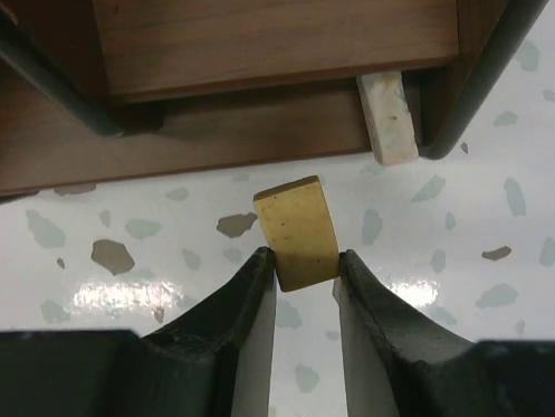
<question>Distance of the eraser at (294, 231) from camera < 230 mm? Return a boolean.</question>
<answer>true</answer>
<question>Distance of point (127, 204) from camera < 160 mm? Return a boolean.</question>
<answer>false</answer>
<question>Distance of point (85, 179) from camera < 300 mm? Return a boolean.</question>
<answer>true</answer>
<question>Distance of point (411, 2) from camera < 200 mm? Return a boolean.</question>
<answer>true</answer>
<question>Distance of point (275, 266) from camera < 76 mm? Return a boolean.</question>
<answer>false</answer>
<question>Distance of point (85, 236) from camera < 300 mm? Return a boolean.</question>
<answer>true</answer>
